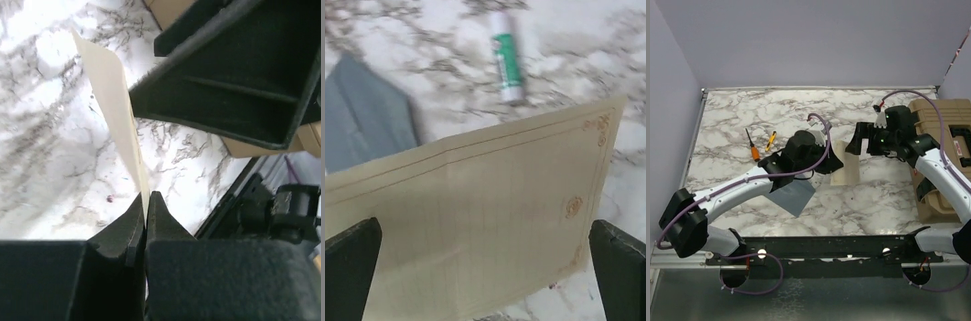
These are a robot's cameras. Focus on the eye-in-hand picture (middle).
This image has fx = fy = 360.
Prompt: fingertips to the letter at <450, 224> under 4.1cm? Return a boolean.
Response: True

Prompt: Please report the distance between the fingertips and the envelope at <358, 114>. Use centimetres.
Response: 33.8cm

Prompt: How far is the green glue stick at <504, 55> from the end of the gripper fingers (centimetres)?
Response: 21.7cm

